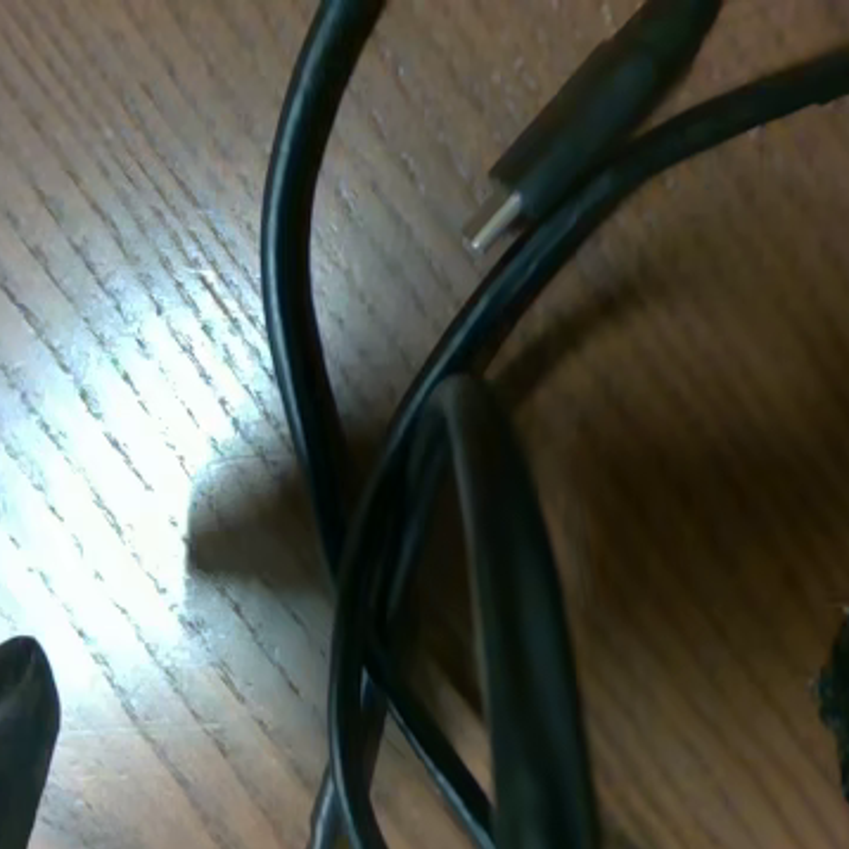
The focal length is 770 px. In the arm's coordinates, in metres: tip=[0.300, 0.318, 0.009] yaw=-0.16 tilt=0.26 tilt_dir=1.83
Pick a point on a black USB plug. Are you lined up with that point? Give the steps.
Black USB plug: at (617, 86)
Going straight down, the gripper lands at: (431, 629)
Offset right in the picture ≈ 0.023 m
Offset up in the picture ≈ 0.075 m
Picture right, in the arm's axes = (cos(yaw), sin(yaw)) = (cos(-0.16), sin(-0.16)) = (0.987, -0.159)
Picture up, in the arm's axes = (-sin(yaw), cos(yaw)) = (0.159, 0.987)
Move = offset right · picture right + offset up · picture up = 0.023 · (0.987, -0.159) + 0.075 · (0.159, 0.987) = (0.035, 0.070) m
New position = tip + move = (0.300, 0.318) + (0.035, 0.070) = (0.335, 0.388) m
Distance to move = √(0.035² + 0.070²) = 0.078 m
Lined up (within 0.02 m)? 0.078 ≥ 0.02, so no
